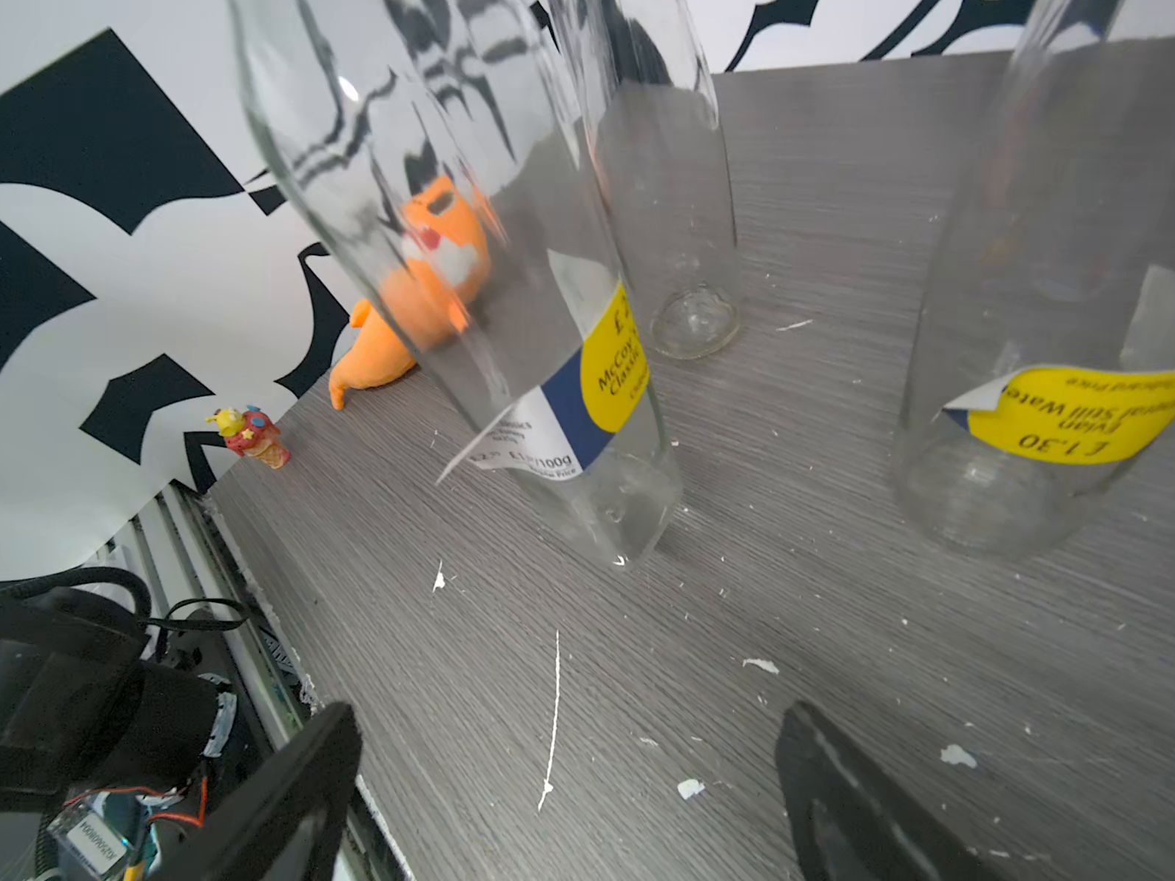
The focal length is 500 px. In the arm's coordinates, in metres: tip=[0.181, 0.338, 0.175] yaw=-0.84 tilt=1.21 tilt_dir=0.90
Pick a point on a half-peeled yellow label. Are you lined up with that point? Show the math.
Half-peeled yellow label: pixel (1076, 416)
Spot straight below the gripper: (729, 819)
Gap right in the picture ≈ 0.131 m
Gap up in the picture ≈ 0.074 m
Picture right, in the arm's axes = (cos(yaw), sin(yaw)) = (cos(-0.84), sin(-0.84)) = (0.667, -0.745)
Picture up, in the arm's axes = (-sin(yaw), cos(yaw)) = (0.745, 0.667)
Move = gap right * picture right + gap up * picture up = 0.131 * (0.667, -0.745) + 0.074 * (0.745, 0.667) = (0.143, -0.048) m
Target = tip + move = (0.181, 0.338) + (0.143, -0.048) = (0.324, 0.290) m
Distance to move = sqrt(0.143^2 + (-0.048)^2) = 0.151 m
Lined up (within 0.02 m)? 0.151 >= 0.02, so no
